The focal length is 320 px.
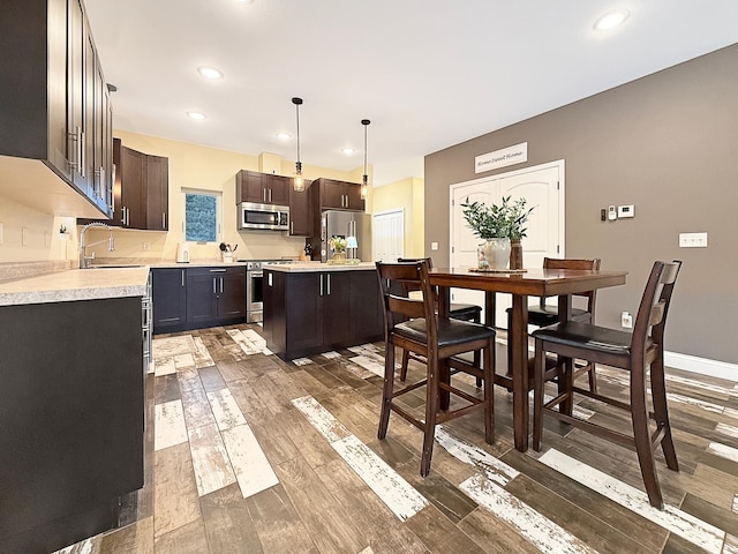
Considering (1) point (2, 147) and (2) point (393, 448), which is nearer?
(1) point (2, 147)

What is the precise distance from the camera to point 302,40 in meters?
2.62

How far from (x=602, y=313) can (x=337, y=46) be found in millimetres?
3715

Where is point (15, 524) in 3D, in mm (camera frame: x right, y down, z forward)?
(-1147, 802, 1048)

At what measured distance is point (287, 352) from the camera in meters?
3.09

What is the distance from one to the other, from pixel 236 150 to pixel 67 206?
361cm

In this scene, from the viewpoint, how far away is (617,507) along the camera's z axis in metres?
1.29

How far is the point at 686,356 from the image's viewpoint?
9.71 ft

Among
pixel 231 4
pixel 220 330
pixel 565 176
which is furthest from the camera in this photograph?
pixel 220 330

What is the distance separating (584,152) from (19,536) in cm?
490

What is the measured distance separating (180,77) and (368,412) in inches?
140

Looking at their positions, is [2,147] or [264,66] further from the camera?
[264,66]

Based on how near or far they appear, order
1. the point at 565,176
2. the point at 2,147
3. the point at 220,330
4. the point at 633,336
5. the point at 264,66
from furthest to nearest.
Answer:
1. the point at 220,330
2. the point at 565,176
3. the point at 264,66
4. the point at 633,336
5. the point at 2,147

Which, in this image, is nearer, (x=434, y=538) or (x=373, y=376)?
(x=434, y=538)

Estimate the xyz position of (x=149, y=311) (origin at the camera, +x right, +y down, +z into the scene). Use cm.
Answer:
(-185, 29, 272)

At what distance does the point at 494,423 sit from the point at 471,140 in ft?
13.7

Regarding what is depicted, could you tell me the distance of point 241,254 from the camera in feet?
17.8

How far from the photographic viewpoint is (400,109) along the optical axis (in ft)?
12.6

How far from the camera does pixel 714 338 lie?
9.25 ft

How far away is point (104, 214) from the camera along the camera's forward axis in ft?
8.51

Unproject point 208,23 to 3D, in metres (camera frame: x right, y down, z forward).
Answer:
(-1.21, -1.90, 2.43)

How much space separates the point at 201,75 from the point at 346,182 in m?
2.85

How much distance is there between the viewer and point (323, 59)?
2867 mm
